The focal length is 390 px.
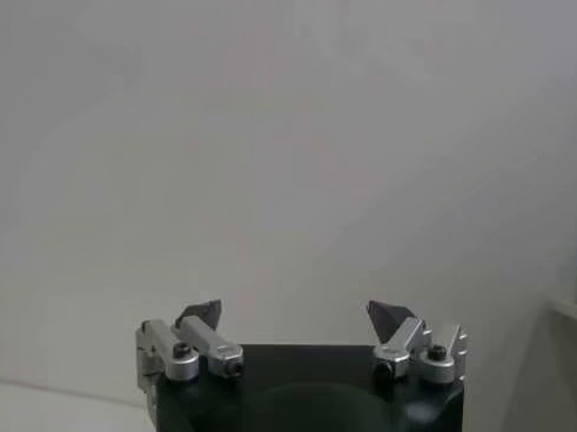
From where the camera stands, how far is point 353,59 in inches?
20.76

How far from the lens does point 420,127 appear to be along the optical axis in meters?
0.54

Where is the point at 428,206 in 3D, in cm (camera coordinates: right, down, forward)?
(19.7, -1.4, 54.7)

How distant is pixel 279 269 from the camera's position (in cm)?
54.1

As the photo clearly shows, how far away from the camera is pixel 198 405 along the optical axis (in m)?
0.12

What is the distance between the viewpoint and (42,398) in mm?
506

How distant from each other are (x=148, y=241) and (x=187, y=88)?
8.59 inches

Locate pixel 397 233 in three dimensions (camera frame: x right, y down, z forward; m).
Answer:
(0.154, 0.024, 0.547)

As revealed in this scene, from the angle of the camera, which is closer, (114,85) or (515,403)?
(114,85)

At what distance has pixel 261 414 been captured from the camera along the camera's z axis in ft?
0.40

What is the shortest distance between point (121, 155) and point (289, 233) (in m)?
0.26

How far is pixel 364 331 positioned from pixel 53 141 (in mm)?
512

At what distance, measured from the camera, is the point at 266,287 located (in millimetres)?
542

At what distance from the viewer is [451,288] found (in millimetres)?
558

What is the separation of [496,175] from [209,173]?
1.324 feet

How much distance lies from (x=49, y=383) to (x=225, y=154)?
0.41m

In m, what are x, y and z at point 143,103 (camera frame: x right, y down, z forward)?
(-0.200, -0.155, 0.526)

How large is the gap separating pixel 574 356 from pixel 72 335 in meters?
0.73

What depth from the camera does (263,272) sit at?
0.54 m
